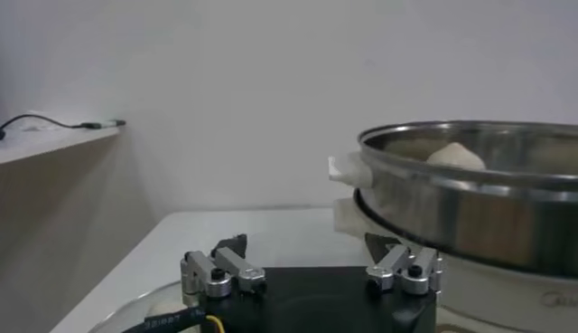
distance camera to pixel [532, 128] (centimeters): 39.5
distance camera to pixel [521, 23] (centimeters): 58.6
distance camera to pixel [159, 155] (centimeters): 69.0
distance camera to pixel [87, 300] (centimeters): 41.9
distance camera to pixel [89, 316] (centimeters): 39.2
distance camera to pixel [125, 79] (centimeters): 64.7
